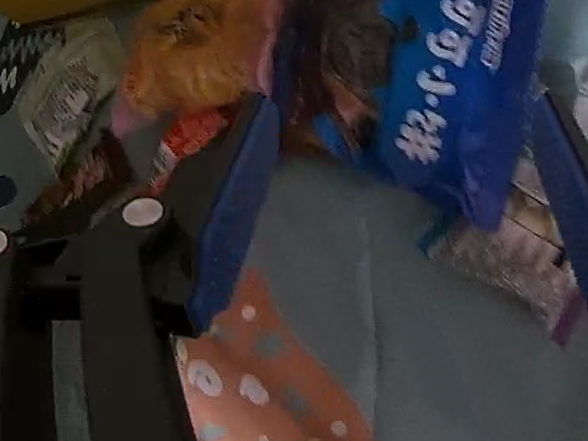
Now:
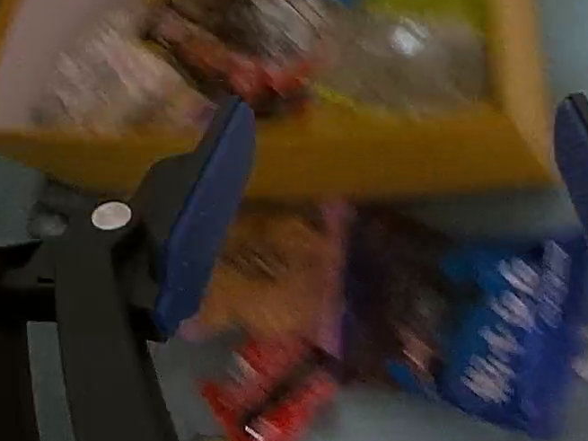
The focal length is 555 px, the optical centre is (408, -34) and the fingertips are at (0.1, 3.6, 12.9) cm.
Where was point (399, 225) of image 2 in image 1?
out of view
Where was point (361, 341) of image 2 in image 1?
[291, 100]
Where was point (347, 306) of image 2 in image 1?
[282, 61]
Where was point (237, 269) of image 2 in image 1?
[173, 36]
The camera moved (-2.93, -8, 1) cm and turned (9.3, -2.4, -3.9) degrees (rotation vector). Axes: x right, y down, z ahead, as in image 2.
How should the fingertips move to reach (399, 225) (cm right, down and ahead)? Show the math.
Same point in image 1: out of view, so can't triangulate
Depth: about 23.7 cm
Right of the camera: about -0.4 cm
Down from the camera: about 12.0 cm
Offset = (right, down, depth) - fingertips = (-0.4, 12.0, 23.7) - (0.1, 3.6, 12.9) = (-0.5, 8.4, 10.8) cm
If I closed now, would that point be between the fingertips? no
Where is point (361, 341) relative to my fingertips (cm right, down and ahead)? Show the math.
Same point in image 1: (291, 100)
Lens distortion: too large to triangulate
Depth: about 20.3 cm
Right of the camera: about -2.1 cm
Down from the camera: about 16.6 cm
Offset = (right, down, depth) - fingertips = (-2.1, 16.6, 20.3) - (0.1, 3.6, 12.9) = (-2.2, 13.0, 7.4) cm
If I closed now, would that point be between the fingertips? no
